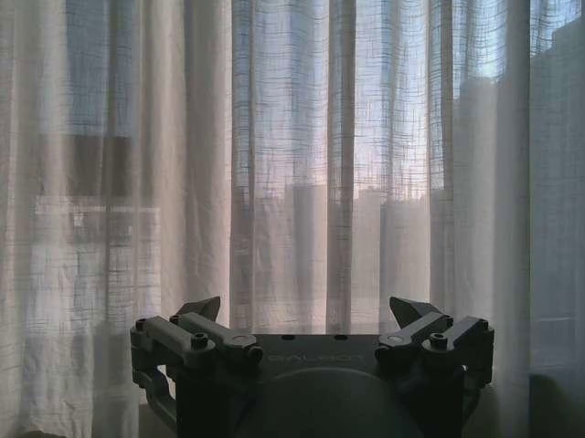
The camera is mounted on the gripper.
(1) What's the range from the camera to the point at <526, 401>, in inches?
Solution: 26.5
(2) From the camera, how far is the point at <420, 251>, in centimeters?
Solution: 68.4
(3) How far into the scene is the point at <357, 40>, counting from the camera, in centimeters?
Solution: 66.6
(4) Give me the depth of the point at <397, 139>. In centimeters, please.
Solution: 68.2
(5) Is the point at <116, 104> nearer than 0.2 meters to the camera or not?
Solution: No
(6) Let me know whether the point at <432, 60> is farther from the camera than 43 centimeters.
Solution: Yes
